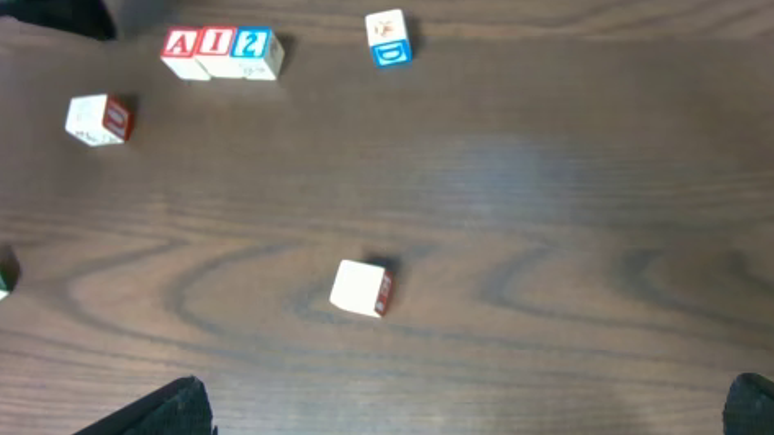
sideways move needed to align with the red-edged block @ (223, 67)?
Left by 7.8 inches

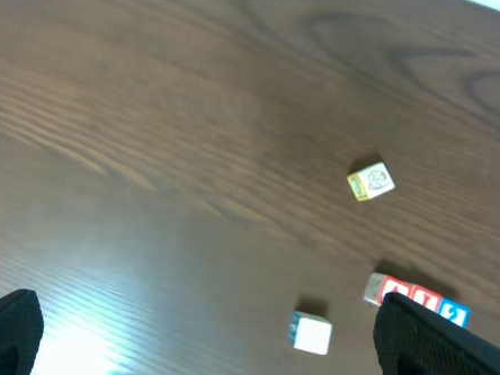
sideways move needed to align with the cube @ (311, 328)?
Right by 4.1 inches

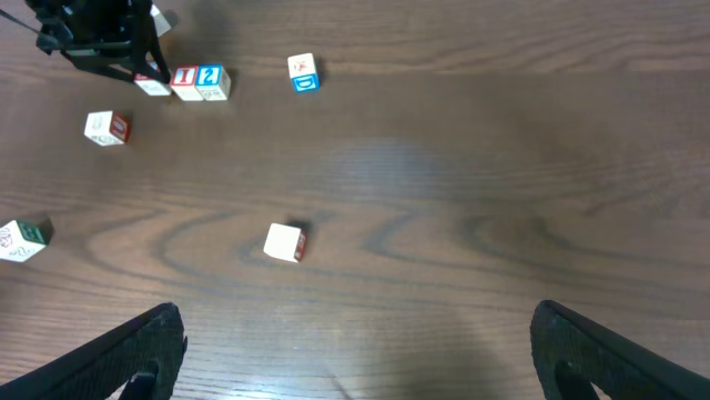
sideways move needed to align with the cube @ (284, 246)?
Left by 2.6 inches

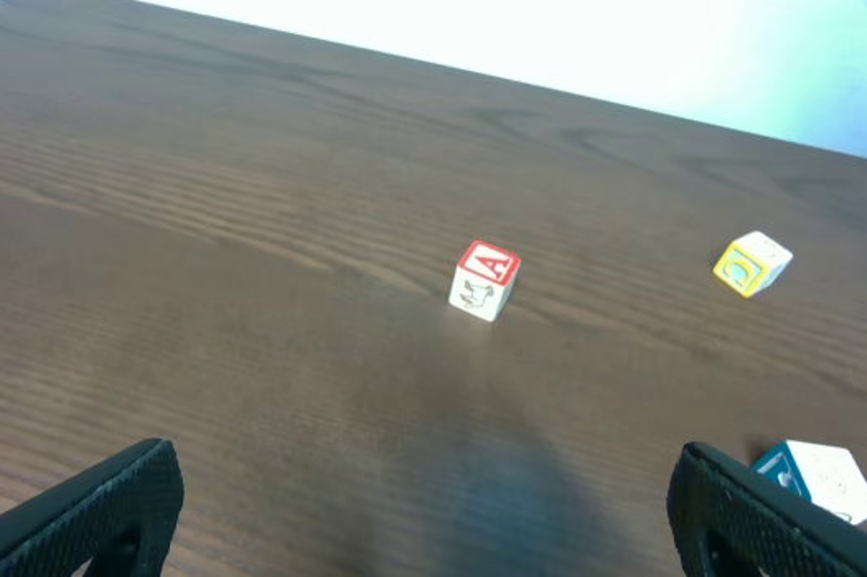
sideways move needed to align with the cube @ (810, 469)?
Right by 7.0 inches

